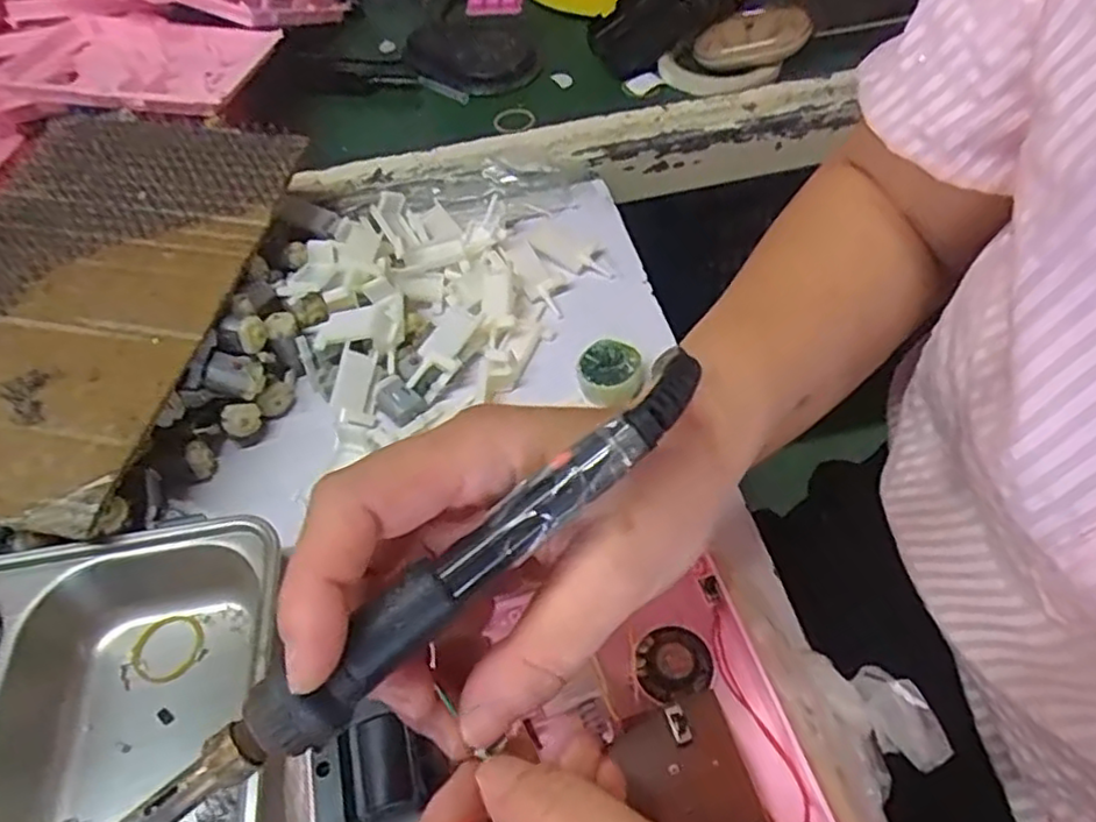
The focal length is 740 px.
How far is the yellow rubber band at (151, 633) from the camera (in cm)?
32.9
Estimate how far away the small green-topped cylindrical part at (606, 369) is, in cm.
39.6
